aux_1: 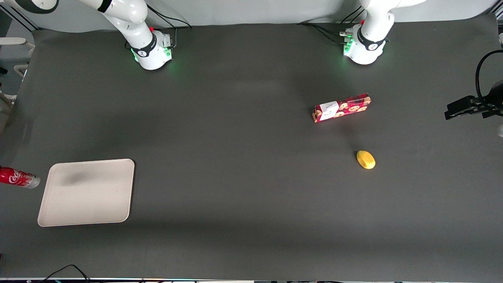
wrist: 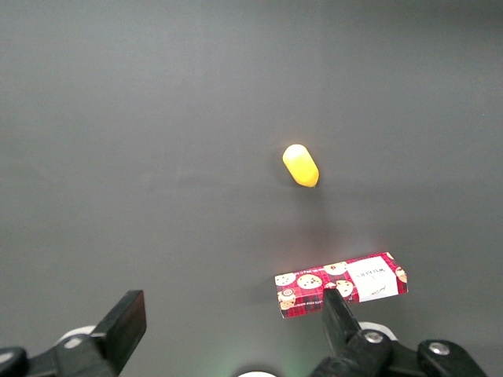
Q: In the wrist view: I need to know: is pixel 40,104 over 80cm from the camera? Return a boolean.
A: false
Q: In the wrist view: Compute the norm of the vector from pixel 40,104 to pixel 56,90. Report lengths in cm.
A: roughly 4.2cm
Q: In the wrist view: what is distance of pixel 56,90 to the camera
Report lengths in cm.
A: Depth: 56.2cm.
